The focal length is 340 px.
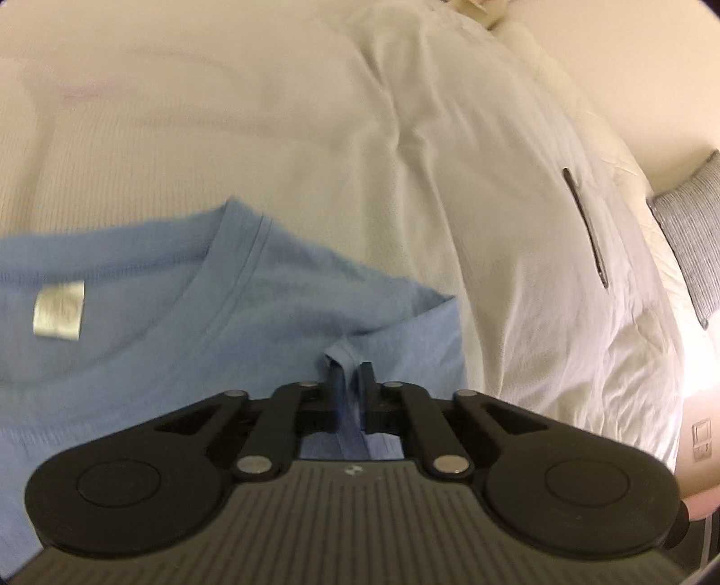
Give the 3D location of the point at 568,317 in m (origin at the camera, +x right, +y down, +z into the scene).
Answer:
(0.199, 0.026, 0.267)

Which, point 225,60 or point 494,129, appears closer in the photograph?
point 225,60

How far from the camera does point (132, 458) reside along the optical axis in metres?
0.054

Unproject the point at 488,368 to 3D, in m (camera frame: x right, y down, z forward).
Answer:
(0.098, 0.058, 0.226)

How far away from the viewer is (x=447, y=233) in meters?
0.257

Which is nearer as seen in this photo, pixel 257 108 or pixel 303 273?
pixel 303 273

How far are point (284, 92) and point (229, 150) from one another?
0.314 ft

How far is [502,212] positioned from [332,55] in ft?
0.809

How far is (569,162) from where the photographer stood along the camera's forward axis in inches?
16.91

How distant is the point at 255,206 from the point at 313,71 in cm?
19.2

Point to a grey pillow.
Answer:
[693, 225]

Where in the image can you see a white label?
(59,311)

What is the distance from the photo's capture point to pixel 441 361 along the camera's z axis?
191 millimetres

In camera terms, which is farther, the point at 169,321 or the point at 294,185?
the point at 294,185

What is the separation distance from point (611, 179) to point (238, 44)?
93.5 centimetres

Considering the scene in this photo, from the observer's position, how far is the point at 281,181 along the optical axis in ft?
0.651

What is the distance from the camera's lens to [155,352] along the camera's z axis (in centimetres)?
12.3

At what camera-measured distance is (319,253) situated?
0.179m

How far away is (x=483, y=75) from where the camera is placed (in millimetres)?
359
